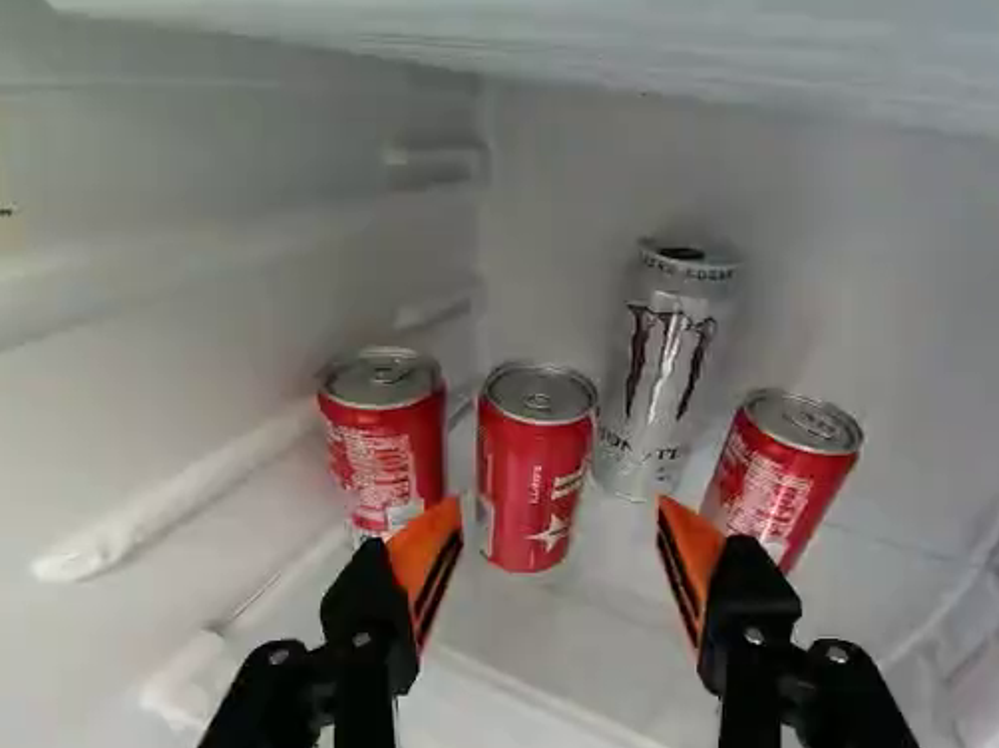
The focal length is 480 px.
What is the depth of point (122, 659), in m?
0.18
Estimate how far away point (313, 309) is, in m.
0.22
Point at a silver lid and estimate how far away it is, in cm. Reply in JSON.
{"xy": [806, 424], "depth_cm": 22.1}
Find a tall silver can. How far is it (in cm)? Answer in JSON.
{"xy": [679, 305], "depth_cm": 24.0}
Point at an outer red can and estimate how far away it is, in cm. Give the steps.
Pixel: (383, 394)
Endpoints: (330, 452), (445, 430)
Span in pixels = sqrt((445 - 330)^2 + (452 - 430)^2) = 117 px
True span: about 5.2 cm
Depth = focal length * true span / span in pixels = 480 * 5.2 / 117 = 21.3 cm
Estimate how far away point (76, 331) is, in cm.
13.8
